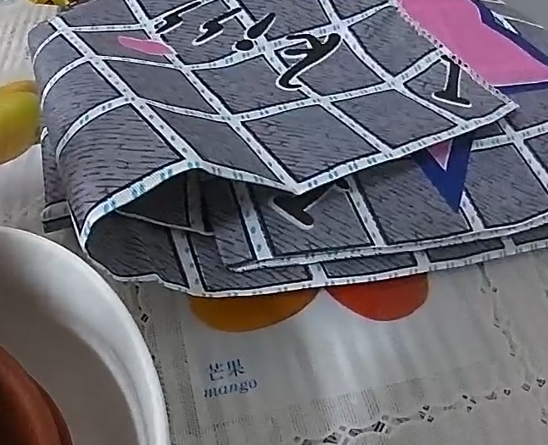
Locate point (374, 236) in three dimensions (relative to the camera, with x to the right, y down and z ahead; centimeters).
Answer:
(3.3, 0.4, 16.9)

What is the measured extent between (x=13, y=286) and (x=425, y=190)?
13.9 centimetres

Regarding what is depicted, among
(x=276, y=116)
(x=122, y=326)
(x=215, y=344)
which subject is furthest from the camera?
(x=276, y=116)

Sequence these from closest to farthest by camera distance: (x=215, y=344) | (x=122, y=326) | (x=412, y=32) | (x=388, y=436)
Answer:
(x=122, y=326) < (x=388, y=436) < (x=215, y=344) < (x=412, y=32)

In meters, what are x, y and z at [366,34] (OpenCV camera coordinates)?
(0.041, -0.089, 0.231)

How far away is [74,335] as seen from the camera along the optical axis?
0.113 metres

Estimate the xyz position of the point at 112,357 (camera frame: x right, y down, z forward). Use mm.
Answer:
(-35, 28, 106)

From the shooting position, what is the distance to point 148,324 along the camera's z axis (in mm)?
164

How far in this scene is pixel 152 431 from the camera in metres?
0.087

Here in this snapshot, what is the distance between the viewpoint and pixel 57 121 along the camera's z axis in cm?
15.9

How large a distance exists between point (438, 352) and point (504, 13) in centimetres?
20.0

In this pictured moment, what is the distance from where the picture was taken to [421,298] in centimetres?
17.3

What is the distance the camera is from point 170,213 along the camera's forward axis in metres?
0.163

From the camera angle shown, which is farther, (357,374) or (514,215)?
(514,215)

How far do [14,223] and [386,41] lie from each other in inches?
7.06

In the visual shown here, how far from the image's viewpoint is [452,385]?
15.2cm

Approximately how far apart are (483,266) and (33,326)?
0.150 metres

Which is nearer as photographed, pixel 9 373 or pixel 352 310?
pixel 9 373

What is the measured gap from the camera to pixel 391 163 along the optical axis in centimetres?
19.2

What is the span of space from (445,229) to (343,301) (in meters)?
0.044

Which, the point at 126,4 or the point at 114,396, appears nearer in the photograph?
the point at 114,396

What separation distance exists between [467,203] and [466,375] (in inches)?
2.48

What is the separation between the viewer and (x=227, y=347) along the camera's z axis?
0.529ft
